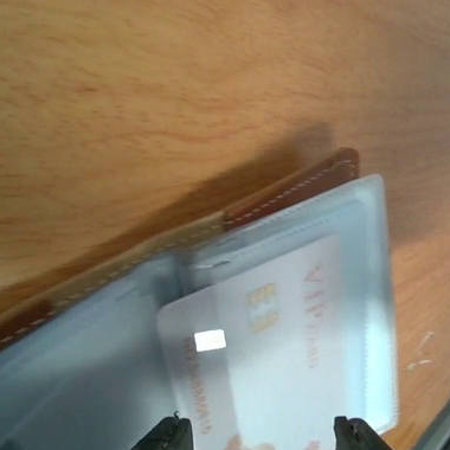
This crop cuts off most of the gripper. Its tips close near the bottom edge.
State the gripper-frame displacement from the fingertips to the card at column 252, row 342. left: 0.3 cm, up: 0.9 cm, forward: 2.3 cm
